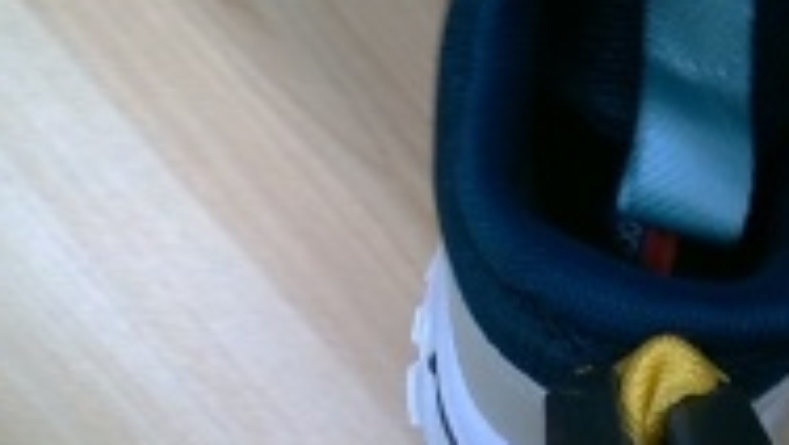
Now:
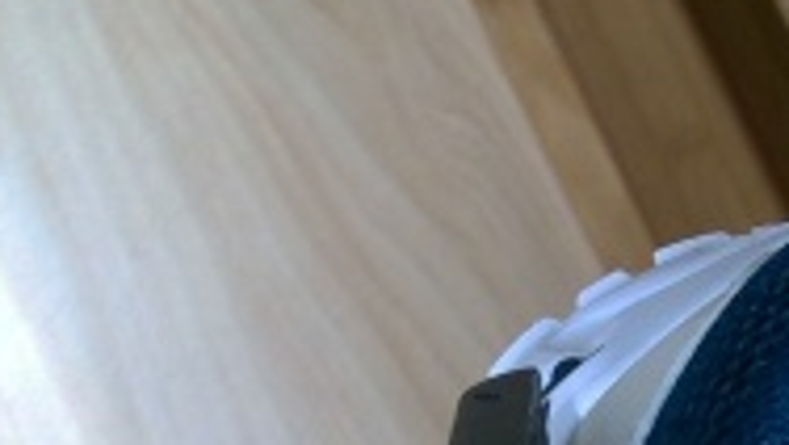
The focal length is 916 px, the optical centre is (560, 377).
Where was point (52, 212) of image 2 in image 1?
out of view
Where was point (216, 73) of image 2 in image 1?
out of view
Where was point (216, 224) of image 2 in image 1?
out of view
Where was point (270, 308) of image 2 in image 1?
out of view
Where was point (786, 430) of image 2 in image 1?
moved
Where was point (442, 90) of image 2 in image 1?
out of view
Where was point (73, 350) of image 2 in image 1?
out of view
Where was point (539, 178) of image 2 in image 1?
out of view
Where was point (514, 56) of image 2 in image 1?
out of view
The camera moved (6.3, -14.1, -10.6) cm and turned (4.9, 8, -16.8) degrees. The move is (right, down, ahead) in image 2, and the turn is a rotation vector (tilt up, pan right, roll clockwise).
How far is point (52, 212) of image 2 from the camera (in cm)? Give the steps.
In image 1: out of view, so can't triangulate
Depth by eye ≈ 32.1 cm
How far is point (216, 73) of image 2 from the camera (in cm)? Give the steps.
In image 1: out of view, so can't triangulate
Depth by eye ≈ 33.5 cm
